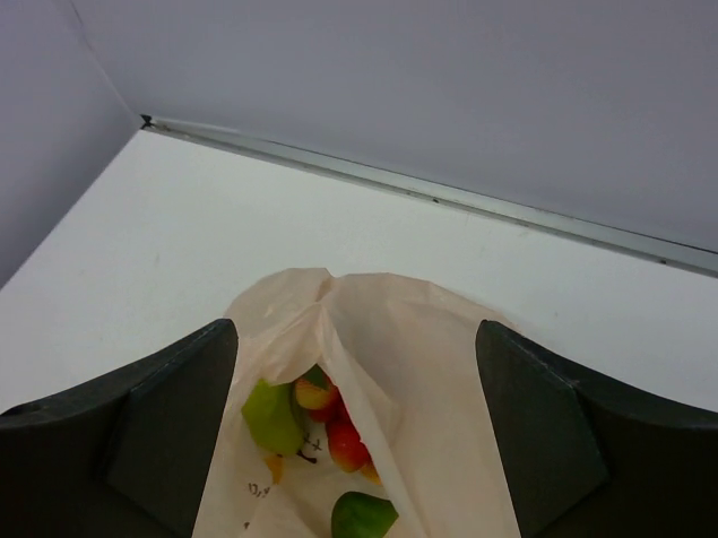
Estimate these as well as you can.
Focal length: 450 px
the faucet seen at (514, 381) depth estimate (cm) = no faucet visible
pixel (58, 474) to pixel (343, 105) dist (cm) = 50.8
